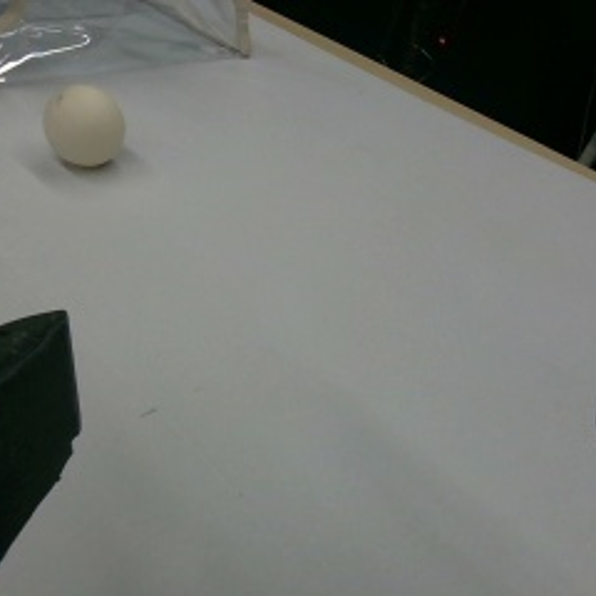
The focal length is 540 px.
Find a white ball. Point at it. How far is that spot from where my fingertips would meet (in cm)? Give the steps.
Where the fingertips would meet: pixel (334, 328), depth ≈ 11.2 cm
White ball: pixel (83, 112), depth ≈ 25.8 cm
Forward = object depth - fingertip depth = 25.8 - 11.2 = 14.6 cm
Right of the fingertips ≈ -10.9 cm
Down from the fingertips ≈ -9.5 cm
Total distance = √(forward² + right² + down²) = √(14.6² + (-10.9)² + (-9.5)²) = 20.5 cm
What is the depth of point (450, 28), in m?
1.78
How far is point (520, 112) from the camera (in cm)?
161.4
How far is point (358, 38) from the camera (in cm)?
153.2
